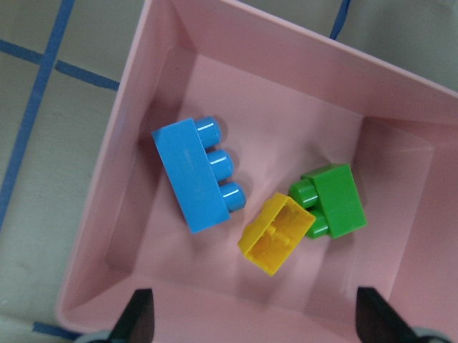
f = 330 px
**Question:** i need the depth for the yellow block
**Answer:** 29.3 centimetres

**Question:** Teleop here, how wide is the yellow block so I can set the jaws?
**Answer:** 4.4 centimetres

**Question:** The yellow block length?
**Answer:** 6.2 centimetres

